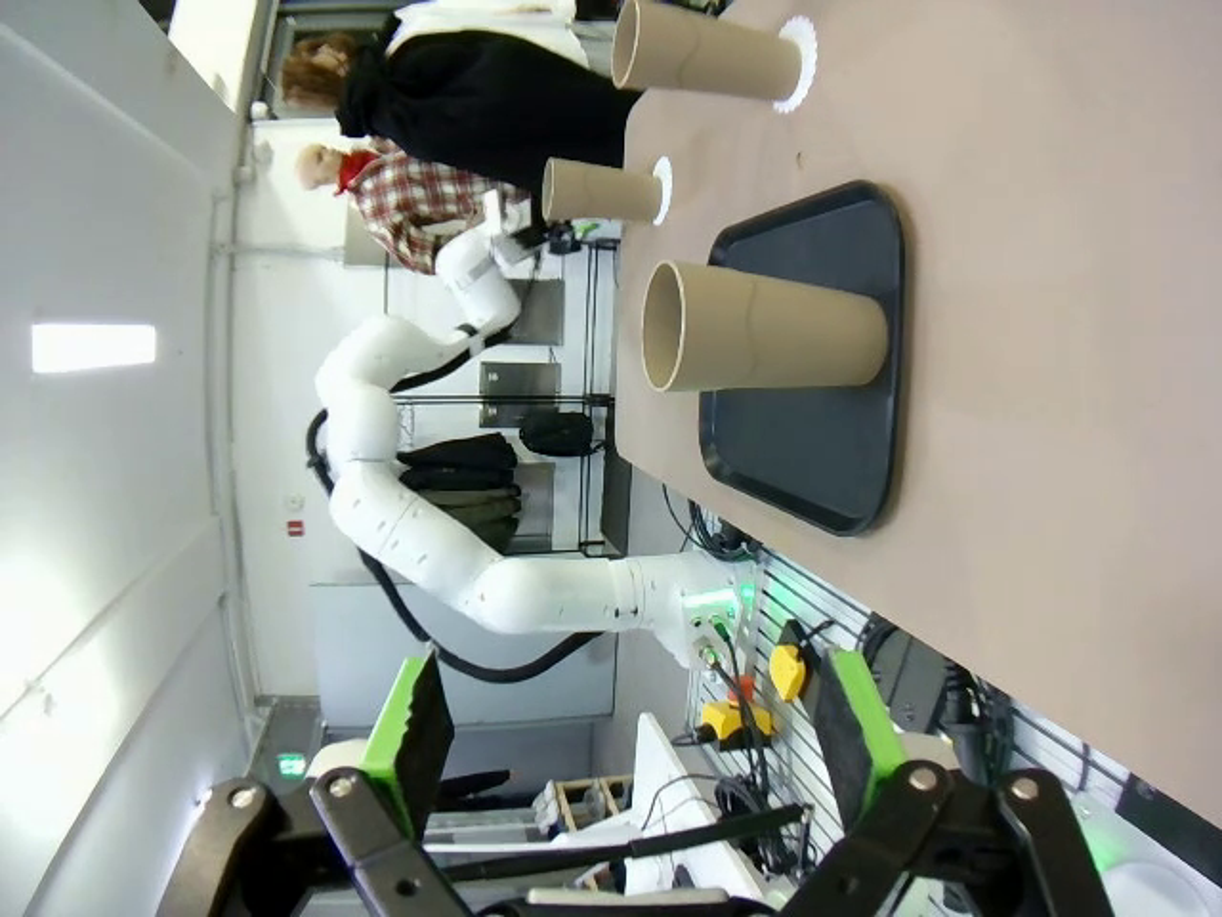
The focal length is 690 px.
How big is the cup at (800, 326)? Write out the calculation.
True size: about 17.3 cm
Edges: (642, 326), (886, 326)
Size in the image = 886 - 642 = 244 px
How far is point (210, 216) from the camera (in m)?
3.476
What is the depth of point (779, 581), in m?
0.899
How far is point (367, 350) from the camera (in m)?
1.058
